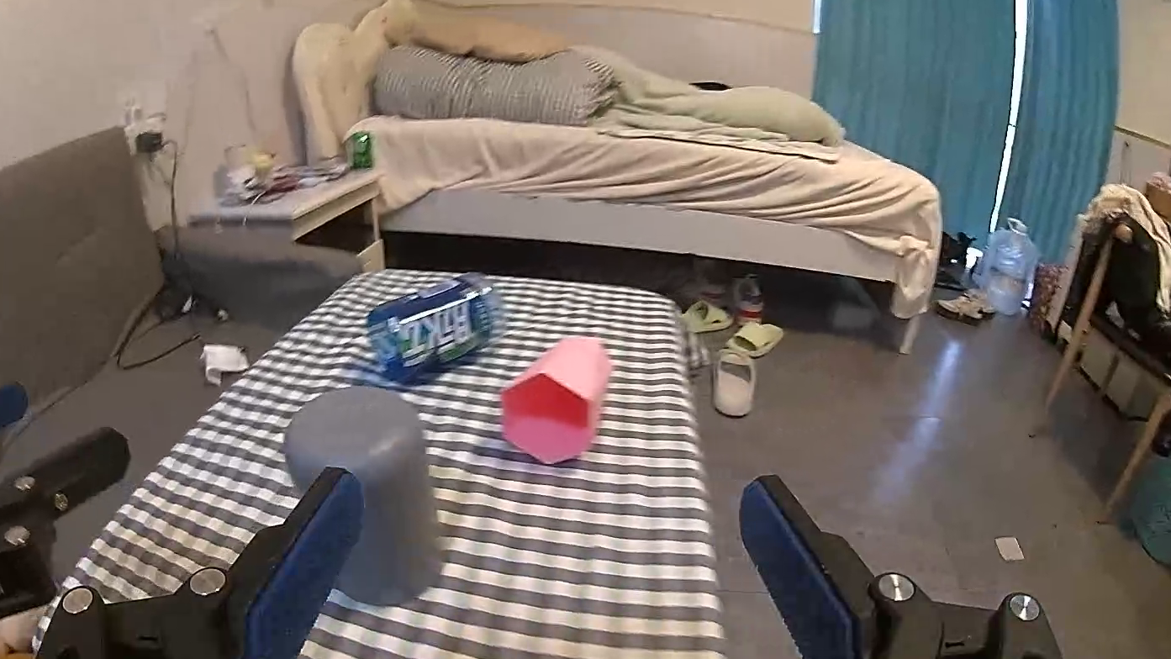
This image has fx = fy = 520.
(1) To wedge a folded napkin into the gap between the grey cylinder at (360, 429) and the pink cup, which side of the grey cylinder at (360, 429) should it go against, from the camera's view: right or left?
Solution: right
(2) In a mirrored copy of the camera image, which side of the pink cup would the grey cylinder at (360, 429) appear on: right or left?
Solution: right
